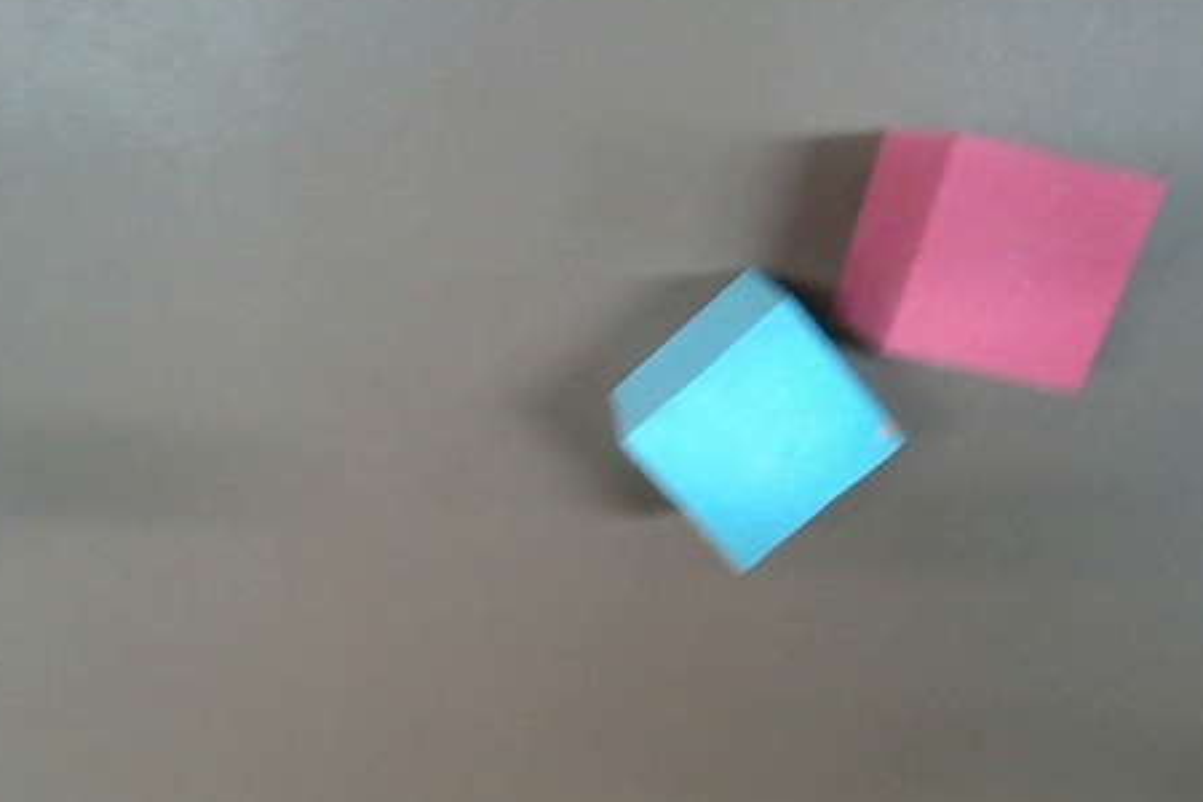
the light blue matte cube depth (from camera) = 30.4cm
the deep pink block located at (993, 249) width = 7.9cm
